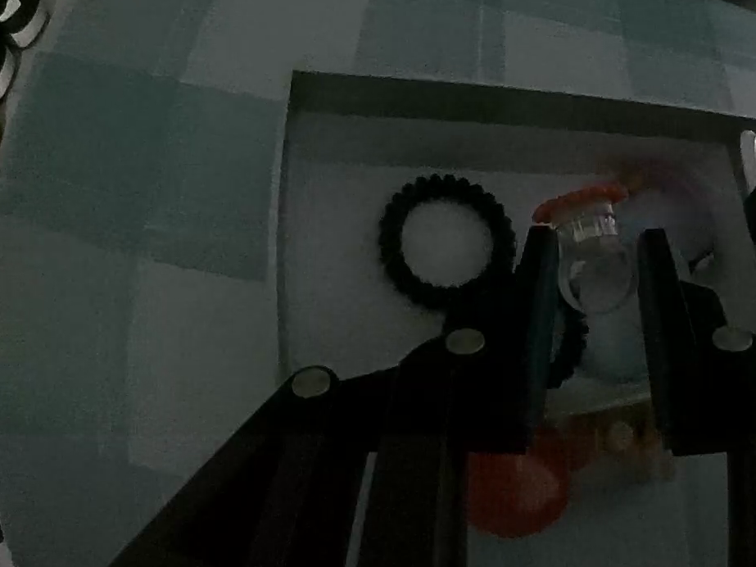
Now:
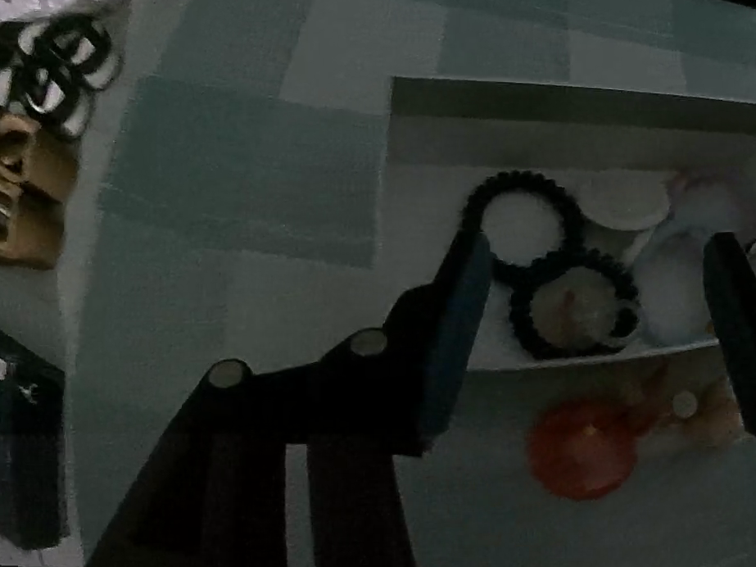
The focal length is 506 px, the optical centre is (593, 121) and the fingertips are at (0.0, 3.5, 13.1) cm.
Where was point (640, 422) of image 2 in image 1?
[575, 455]
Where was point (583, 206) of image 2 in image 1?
[514, 218]
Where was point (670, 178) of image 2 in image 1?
[612, 186]
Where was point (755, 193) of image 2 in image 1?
[702, 203]
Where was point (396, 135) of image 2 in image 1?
[300, 128]
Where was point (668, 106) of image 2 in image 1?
[611, 110]
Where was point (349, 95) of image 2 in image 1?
[254, 78]
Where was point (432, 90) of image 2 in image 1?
[342, 82]
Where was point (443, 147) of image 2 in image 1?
[360, 143]
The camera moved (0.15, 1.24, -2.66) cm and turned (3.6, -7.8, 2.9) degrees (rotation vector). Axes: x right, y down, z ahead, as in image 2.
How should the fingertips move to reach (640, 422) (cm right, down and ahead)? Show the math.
In image 1: (575, 455)
Lens distortion: too large to triangulate
Depth ≈ 16.8 cm
Right of the camera ≈ 1.8 cm
Down from the camera ≈ 11.5 cm
Offset = (right, down, depth) - fingertips = (1.8, 11.5, 16.8) - (0.0, 3.5, 13.1) = (1.8, 8.0, 3.7) cm
If I closed now, would that point be between the fingertips? no
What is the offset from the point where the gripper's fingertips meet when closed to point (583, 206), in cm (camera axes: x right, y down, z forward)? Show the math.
In image 1: (514, 218)
Lens distortion: small
With the camera's turn undone = (514, 218) rotated by (-3.6, 7.8, -2.9) degrees = (589, 252)
Disparity in y = 252 - 206 = 46 px
Pixels from centre = 252 - 121 = 131 px
Depth = (focal length * move down - pixels from centre * move ahead) / disparity = (506 * 1.24 - 131 * (-2.66)) / 46 = (627.44 - (-348.46)) / 46 = 975.9 / 46 = 21.2 cm
Right of the camera = (x - centre x) * depth / focal length = (583 - 593) * 21.2 / 506 = -0.4 cm
Down from the camera = (y - centre y) * depth / focal length = (206 - 121) * 21.2 / 506 = 3.6 cm
Offset = (right, down, depth) - fingertips = (-0.4, 3.6, 21.2) - (0.0, 3.5, 13.1) = (-0.4, 0.1, 8.1) cm
If I closed now, would that point be between the fingertips? no
